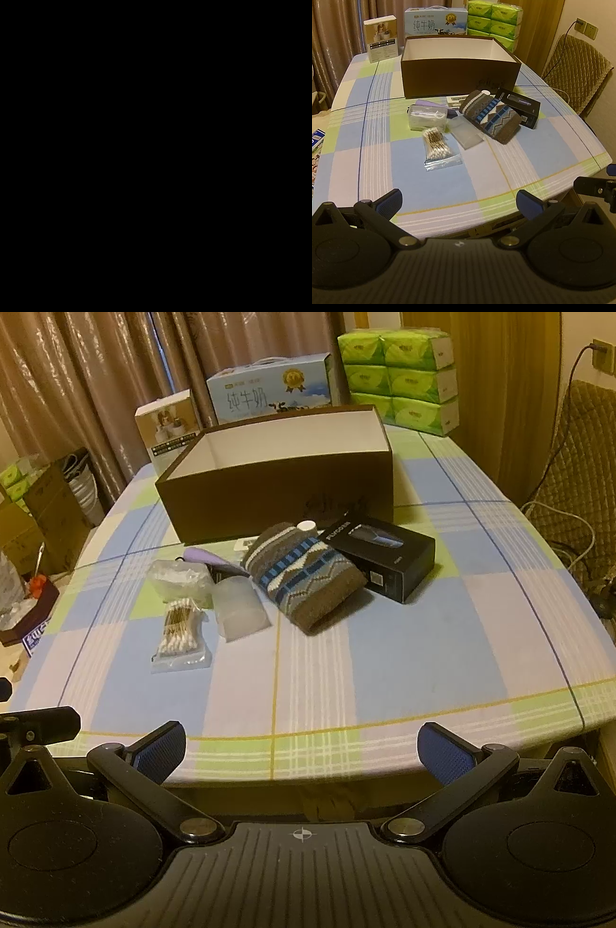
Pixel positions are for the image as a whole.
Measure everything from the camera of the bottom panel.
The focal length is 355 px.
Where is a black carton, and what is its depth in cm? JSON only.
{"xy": [385, 554], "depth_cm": 37.7}
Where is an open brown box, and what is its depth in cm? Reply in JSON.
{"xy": [274, 494], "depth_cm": 46.3}
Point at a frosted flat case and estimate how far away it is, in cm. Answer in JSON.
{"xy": [238, 606], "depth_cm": 41.3}
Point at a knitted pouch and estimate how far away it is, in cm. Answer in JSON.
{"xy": [303, 573], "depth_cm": 38.7}
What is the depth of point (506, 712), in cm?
28.0
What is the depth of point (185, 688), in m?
0.360
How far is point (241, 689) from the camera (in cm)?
34.8
